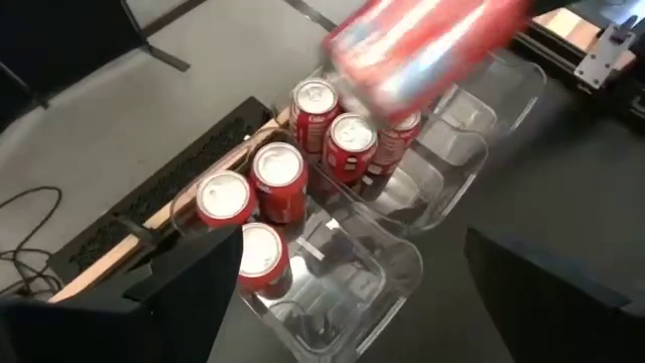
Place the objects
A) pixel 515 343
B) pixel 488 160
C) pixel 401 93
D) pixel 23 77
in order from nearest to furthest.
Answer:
pixel 515 343
pixel 401 93
pixel 488 160
pixel 23 77

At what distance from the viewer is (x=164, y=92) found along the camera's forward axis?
1535 millimetres

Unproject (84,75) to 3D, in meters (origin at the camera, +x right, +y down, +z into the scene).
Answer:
(-1.131, -0.514, 1.512)

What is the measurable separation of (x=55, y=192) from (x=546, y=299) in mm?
1701

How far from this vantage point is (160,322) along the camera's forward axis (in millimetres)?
63

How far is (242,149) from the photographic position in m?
0.40

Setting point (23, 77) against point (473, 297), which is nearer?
point (473, 297)

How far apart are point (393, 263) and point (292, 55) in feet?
4.77

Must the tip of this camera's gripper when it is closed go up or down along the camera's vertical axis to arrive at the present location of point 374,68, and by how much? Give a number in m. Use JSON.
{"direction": "up", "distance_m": 0.072}

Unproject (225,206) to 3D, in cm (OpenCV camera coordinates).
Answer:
(-10.3, 2.2, 33.6)

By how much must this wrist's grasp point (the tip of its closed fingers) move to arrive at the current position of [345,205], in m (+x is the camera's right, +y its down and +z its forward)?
(0.019, 0.011, 0.370)

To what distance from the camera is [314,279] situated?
0.43 meters

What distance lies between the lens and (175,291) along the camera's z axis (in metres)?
0.07

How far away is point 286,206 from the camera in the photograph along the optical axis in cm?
38.9

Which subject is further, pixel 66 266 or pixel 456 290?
pixel 66 266

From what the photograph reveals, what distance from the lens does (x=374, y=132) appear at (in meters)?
0.38

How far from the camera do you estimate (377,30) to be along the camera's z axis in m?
0.15

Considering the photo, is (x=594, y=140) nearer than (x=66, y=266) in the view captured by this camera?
Yes

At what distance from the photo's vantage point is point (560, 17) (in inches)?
26.02

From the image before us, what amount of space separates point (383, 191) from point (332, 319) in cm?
19.6

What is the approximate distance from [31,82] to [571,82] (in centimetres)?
189.7

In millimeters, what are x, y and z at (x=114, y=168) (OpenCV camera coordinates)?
(-899, -68, 1377)

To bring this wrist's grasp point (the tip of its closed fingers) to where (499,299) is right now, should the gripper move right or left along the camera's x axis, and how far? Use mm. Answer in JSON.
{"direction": "right", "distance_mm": 38}

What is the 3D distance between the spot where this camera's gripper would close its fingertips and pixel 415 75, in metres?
0.08

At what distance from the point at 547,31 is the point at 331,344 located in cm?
70.9

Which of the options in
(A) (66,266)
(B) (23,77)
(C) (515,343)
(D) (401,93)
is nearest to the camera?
(C) (515,343)

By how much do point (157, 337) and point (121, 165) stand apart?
61.85 inches
